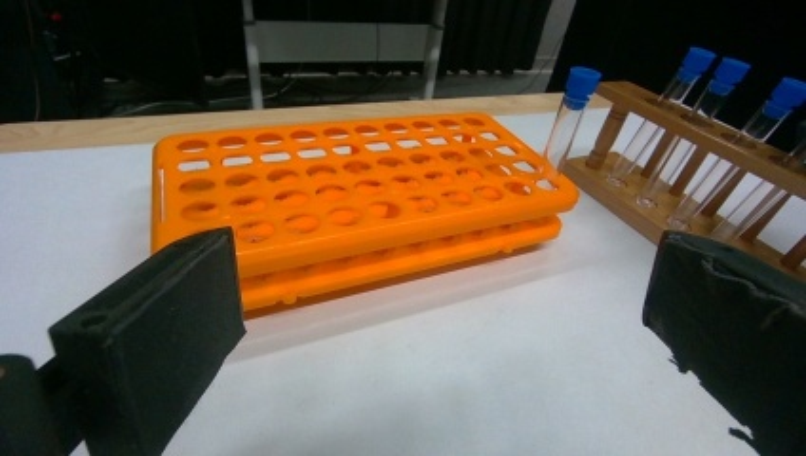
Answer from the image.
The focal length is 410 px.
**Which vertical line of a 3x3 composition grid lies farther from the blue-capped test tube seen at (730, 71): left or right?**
left

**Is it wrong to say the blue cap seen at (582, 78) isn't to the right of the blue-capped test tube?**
no

